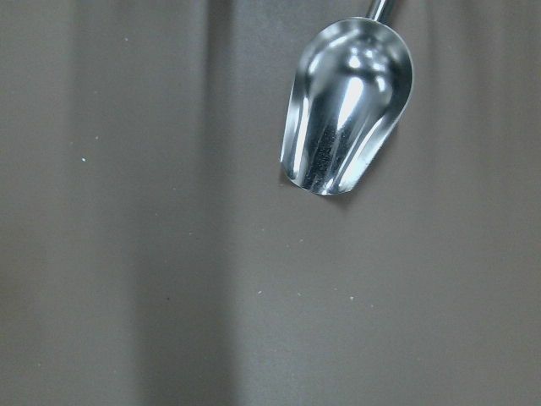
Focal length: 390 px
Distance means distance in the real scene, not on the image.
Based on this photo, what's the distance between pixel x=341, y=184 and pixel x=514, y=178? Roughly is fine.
About 160 mm.
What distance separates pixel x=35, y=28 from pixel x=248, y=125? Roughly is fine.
About 218 mm.
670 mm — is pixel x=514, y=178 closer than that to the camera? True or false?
True.
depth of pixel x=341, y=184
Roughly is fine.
About 346 mm.
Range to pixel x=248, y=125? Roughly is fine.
About 358 mm.
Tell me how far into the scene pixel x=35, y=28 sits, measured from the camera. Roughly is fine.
About 361 mm.
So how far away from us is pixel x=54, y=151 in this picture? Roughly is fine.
About 358 mm.
